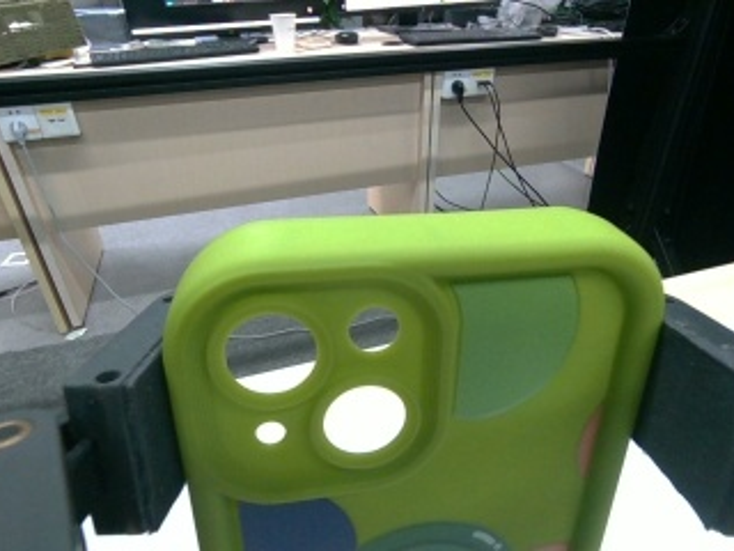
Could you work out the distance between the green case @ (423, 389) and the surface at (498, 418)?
0.015 m
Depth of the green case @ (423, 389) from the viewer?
0.081 m
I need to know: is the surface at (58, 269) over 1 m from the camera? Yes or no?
Yes
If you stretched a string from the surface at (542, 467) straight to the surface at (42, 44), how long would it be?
1.715 m
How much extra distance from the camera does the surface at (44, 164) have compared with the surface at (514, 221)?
1.281 m
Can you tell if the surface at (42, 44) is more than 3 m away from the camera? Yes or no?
No
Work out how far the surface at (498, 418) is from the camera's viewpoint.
0.085 m
